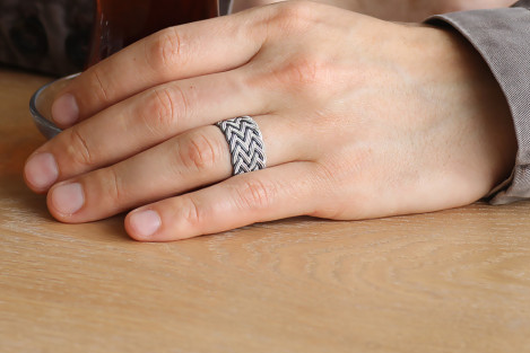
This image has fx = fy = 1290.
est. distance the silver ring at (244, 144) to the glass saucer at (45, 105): 10.0cm
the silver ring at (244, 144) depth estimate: 47.6cm
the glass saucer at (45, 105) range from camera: 52.8cm
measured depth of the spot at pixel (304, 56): 48.9cm
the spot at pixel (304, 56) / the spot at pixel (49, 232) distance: 11.5cm
